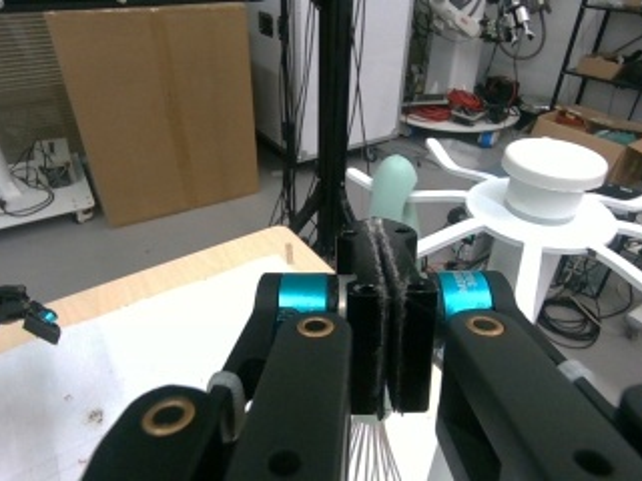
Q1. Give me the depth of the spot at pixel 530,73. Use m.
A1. Depth: 2.90 m.

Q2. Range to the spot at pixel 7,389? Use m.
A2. It's roughly 0.56 m from the lens.

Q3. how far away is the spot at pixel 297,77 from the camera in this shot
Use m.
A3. I'd estimate 1.73 m.

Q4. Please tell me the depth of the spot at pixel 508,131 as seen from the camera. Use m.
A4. Roughly 2.95 m.

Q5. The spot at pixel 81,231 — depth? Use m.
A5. It's 1.96 m away.

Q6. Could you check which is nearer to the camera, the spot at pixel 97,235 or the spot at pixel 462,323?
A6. the spot at pixel 462,323

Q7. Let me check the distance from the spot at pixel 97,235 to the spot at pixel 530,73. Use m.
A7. Around 2.81 m, point to point.

